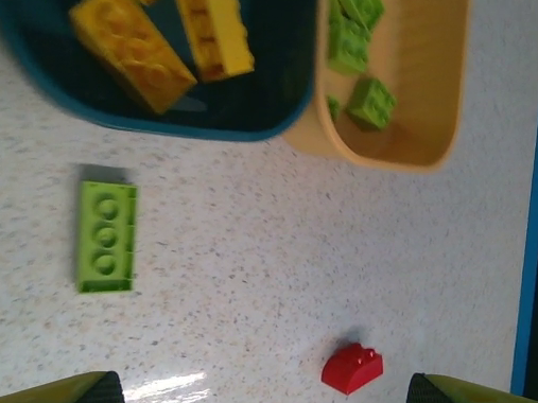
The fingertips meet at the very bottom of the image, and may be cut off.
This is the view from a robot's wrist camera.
Along the line the hand is pointing, how far ahead of the fingertips does the orange-yellow plastic lego brick at [114, 28] lie, in m? Round it. Answer in JSON.
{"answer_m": 0.17}

How far in front of the end effector tip, along its axis, is the red lego at [354, 365], in m? Round it. Answer in JSON.
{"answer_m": 0.20}

Can you confirm the orange-yellow plastic lego brick at [114, 28] lies to the right of the end effector? Answer in JSON.
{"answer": false}

left/right distance from the fingertips to the red lego at [354, 365]
In m, please. Round it. Answer in JSON. Use signs: + is right.
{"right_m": 0.08}

